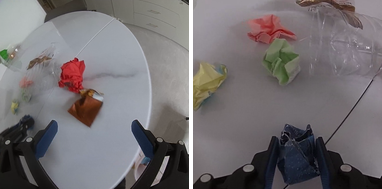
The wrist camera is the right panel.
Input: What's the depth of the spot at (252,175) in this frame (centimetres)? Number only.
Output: 6.8
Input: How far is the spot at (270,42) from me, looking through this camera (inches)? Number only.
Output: 6.5
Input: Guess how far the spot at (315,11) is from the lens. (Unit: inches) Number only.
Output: 7.7
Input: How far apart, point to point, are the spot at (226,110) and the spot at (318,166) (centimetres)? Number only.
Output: 10.4
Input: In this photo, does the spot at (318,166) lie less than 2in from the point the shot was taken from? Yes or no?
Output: no
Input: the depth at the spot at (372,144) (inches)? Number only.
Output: 4.8
